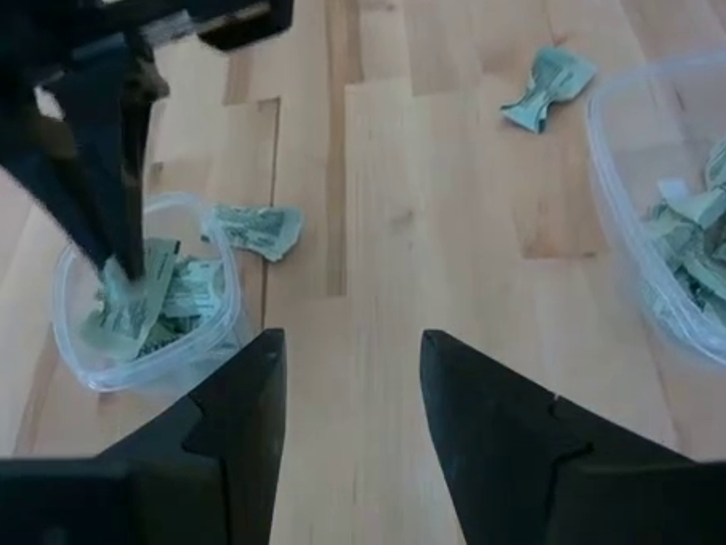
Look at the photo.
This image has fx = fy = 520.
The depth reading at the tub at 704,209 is 21cm.
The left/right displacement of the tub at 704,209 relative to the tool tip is 16cm right.
